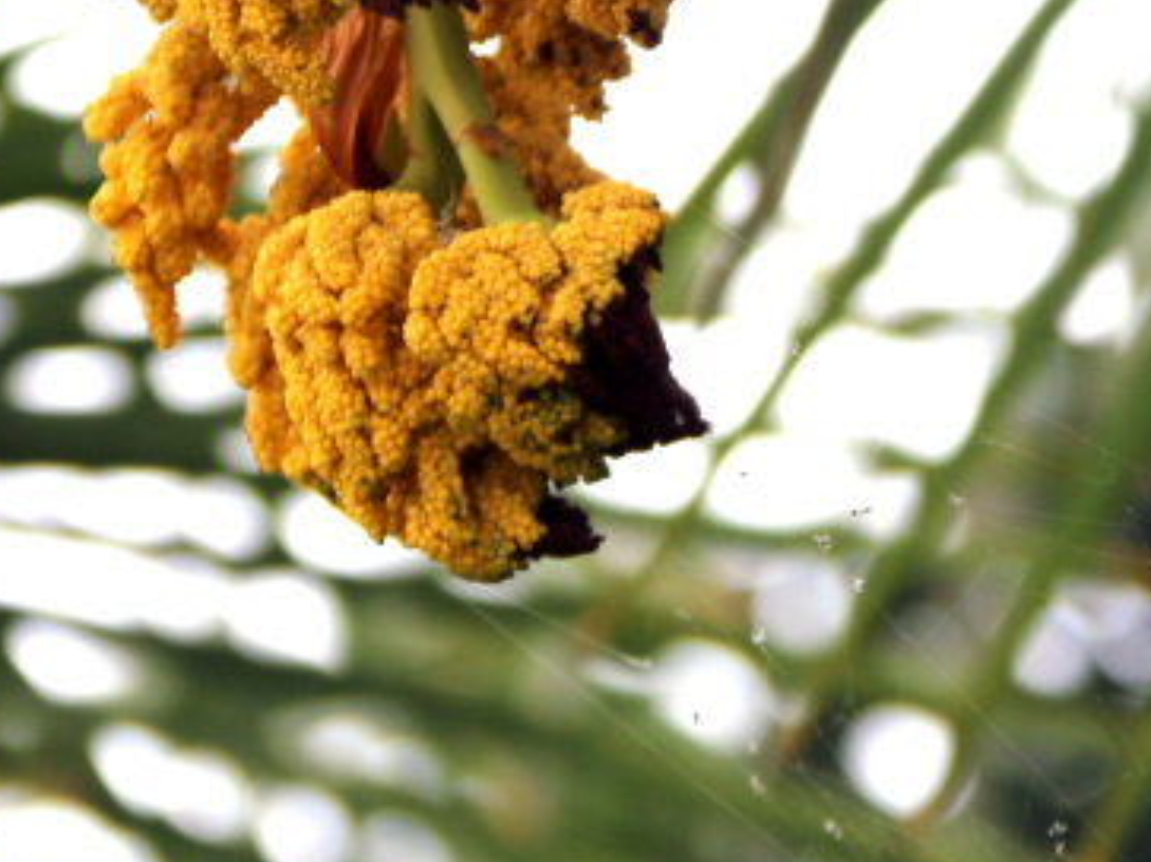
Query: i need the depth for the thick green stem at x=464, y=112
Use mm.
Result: Around 833 mm.
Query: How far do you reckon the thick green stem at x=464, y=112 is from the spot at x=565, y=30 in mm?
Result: The distance is about 37 mm.
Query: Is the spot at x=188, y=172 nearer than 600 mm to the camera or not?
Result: No
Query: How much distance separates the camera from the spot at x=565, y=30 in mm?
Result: About 850 mm.
